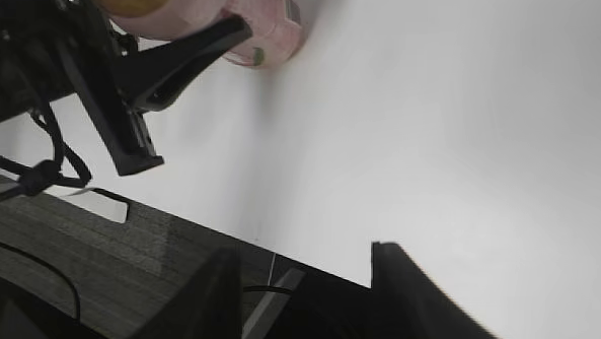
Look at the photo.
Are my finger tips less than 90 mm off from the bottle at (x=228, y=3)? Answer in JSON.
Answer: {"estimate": false}
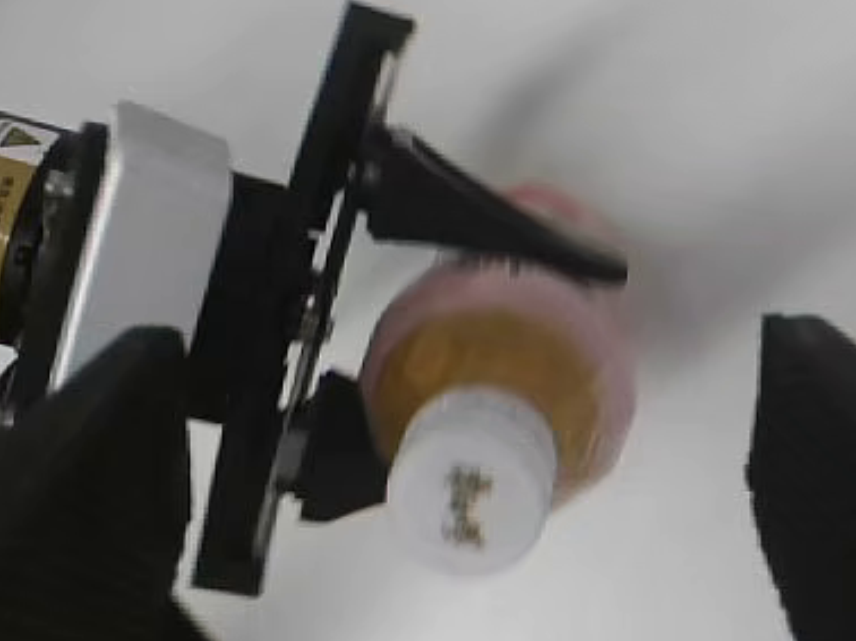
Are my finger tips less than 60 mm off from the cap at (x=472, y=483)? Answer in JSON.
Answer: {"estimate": false}
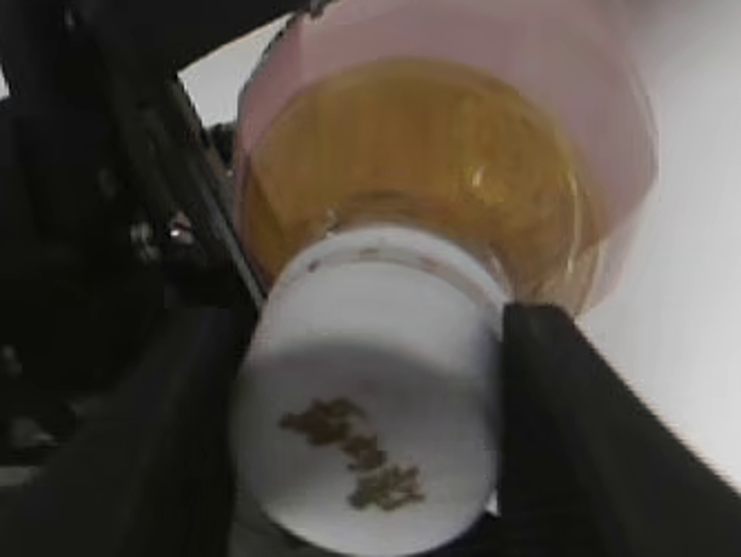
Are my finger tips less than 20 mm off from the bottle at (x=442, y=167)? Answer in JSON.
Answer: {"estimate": false}
